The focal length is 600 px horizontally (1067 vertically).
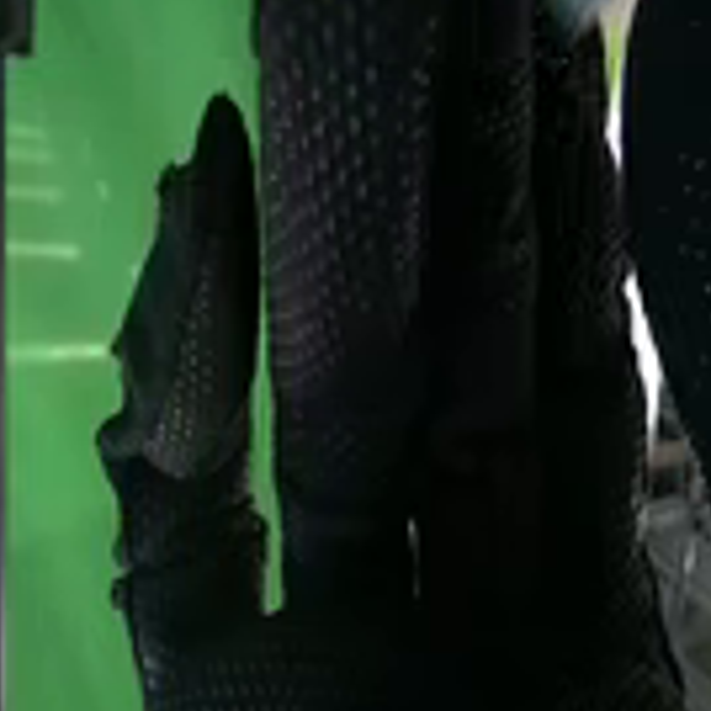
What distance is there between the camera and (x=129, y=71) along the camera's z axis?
1144 mm

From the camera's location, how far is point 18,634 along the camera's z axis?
121.1 centimetres

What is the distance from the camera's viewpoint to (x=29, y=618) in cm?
121.7

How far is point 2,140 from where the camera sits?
36.1cm

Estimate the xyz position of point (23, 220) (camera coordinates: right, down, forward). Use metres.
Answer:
(-0.589, -0.137, 1.098)

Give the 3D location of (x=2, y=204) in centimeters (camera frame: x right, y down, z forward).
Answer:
(-21.0, -5.1, 36.7)

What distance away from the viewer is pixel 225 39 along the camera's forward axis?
122.6cm

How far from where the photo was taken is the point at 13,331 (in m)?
1.120

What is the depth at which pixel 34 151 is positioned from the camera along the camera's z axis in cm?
108.8

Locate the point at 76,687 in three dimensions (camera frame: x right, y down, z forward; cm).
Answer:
(-57.2, 38.4, 128.8)

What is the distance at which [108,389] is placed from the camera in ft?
4.033

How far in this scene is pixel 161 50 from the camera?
1.166 metres
